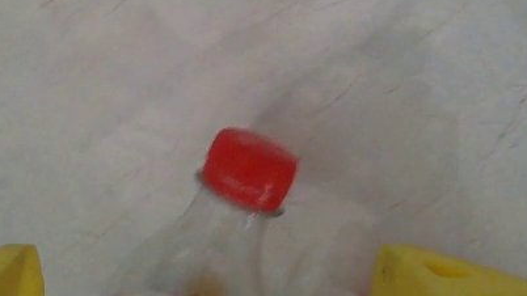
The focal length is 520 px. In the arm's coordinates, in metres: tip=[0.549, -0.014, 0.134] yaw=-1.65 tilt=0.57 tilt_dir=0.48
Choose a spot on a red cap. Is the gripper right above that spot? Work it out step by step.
Red cap: at (249, 168)
Going straight down, the gripper lands at: (282, 190)
Error right in the picture ~ -0.010 m
Error up in the picture ~ 0.007 m
Picture right, in the arm's axes = (cos(yaw), sin(yaw)) = (cos(-1.65), sin(-1.65)) = (-0.079, -0.997)
Picture up, in the arm's axes = (-sin(yaw), cos(yaw)) = (0.997, -0.079)
Move = error right * picture right + error up * picture up = -0.010 * (-0.079, -0.997) + 0.007 * (0.997, -0.079) = (0.008, 0.009) m
Goal = tip + move = (0.549, -0.014) + (0.008, 0.009) = (0.557, -0.005) m
Distance to move = sqrt(0.008**2 + 0.009**2) = 0.012 m
Lined up (within 0.02 m)? 0.012 < 0.02, so yes
